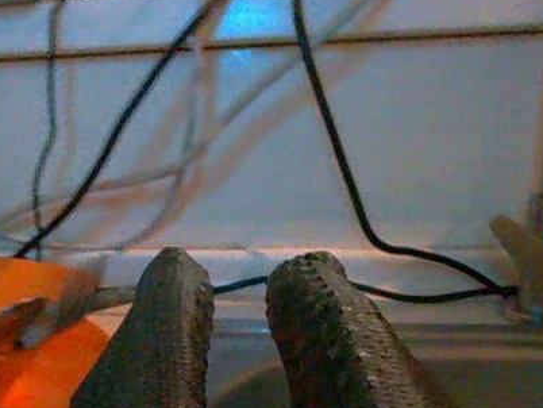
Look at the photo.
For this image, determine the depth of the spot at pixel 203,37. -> 38.1 cm
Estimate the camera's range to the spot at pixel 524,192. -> 41.3 cm
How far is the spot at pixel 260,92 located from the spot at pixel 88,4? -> 14.0 cm
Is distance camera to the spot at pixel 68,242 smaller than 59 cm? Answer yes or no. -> yes
